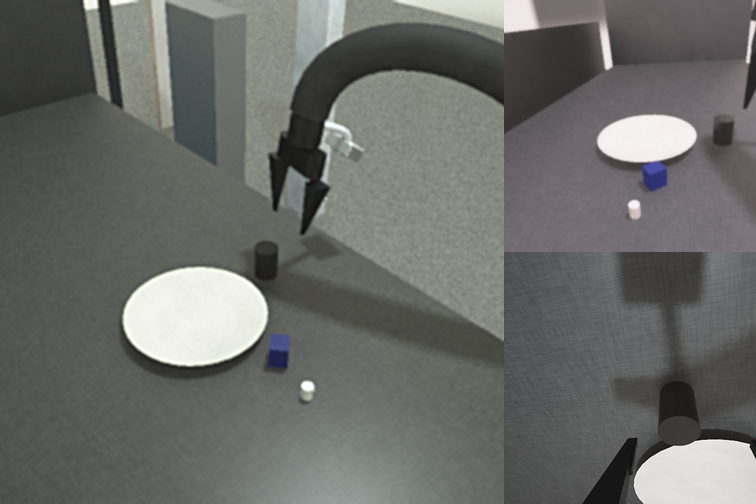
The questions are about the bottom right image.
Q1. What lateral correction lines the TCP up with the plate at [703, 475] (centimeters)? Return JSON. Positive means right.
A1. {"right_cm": 4.4}

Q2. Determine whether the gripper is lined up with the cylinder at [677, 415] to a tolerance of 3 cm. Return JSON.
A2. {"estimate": true}

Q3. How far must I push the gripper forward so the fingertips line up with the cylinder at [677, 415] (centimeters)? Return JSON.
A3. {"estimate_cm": 4.7}

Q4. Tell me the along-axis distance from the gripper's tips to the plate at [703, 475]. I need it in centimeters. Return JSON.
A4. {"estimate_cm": 12.5}

